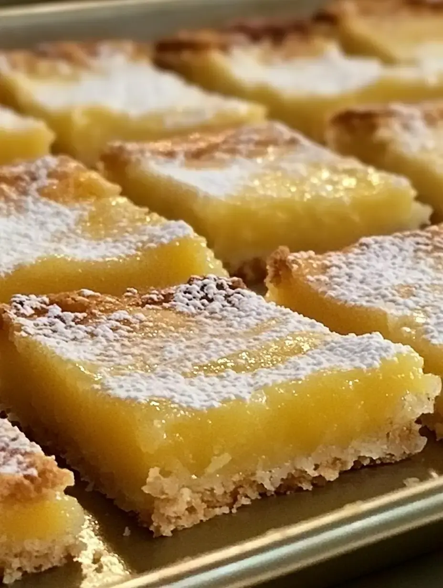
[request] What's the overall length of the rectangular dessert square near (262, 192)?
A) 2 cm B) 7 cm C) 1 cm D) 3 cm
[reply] B)
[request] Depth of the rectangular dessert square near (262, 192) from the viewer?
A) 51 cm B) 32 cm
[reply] B)
